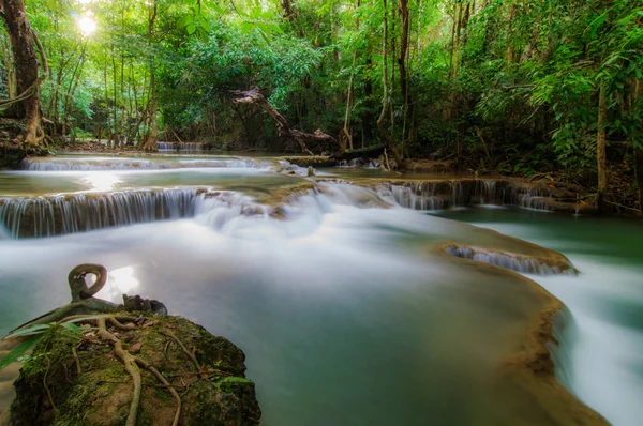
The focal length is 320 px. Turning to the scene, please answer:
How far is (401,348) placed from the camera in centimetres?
240

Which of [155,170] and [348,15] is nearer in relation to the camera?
[155,170]

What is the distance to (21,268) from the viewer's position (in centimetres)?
367

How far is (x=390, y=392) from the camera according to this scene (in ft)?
6.49

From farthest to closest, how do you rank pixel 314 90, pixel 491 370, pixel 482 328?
pixel 314 90, pixel 482 328, pixel 491 370

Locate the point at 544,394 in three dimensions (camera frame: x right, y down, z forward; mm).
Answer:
(1239, 1007, 1798)

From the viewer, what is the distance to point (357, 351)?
7.79 feet

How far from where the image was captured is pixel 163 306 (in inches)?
87.9

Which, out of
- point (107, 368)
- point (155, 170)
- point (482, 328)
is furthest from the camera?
point (155, 170)

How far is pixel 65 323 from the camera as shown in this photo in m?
1.44

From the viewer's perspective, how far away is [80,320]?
162 cm

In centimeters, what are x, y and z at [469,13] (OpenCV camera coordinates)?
(553, -744, 1207)

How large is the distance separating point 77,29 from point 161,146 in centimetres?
807

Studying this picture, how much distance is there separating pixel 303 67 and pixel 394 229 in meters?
9.52

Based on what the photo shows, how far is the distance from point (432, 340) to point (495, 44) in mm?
10854

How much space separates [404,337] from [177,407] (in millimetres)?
1753

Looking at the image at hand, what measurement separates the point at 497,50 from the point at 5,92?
21617mm

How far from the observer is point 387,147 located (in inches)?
463

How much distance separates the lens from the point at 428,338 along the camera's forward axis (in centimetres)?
249

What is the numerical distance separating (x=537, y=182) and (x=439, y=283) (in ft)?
22.6

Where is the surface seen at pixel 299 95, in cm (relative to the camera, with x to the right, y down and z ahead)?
(-105, -559, 1545)

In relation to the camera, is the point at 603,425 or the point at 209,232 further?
the point at 209,232

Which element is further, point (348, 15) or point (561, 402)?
point (348, 15)
